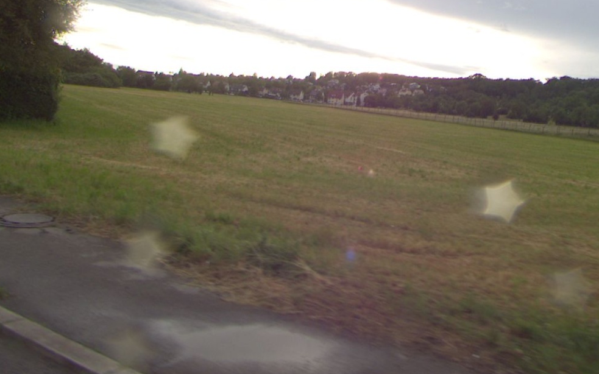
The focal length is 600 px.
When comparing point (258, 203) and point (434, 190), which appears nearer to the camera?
point (258, 203)

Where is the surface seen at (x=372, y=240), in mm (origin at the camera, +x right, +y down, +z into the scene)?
(897, 621, 7332)

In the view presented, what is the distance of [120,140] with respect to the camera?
22398mm

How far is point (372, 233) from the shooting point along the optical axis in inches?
305

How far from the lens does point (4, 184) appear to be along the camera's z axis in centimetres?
819

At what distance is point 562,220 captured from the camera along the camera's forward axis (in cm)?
1036

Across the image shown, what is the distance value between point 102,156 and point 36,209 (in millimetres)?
8723

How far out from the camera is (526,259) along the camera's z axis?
704 cm

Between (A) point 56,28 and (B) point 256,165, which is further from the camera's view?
(A) point 56,28

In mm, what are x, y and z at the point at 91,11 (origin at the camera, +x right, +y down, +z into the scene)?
(-8309, -6850, 24764)

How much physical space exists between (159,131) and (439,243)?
74.7 ft

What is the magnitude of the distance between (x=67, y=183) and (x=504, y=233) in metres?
6.47

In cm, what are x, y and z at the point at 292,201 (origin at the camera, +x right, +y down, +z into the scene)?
(-9, 20, 958)

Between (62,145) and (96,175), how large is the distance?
26.8ft

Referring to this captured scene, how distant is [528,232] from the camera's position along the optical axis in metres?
8.77

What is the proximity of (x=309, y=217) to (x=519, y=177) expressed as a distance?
53.6 feet

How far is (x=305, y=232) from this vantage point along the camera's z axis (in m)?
7.35

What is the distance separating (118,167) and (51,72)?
44.0ft

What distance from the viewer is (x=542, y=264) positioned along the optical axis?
6.89 meters

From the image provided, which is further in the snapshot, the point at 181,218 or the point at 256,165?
the point at 256,165

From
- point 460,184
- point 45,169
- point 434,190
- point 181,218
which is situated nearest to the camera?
point 181,218

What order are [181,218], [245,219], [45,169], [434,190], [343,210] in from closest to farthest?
[181,218] < [245,219] < [343,210] < [45,169] < [434,190]

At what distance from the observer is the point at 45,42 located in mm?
23432
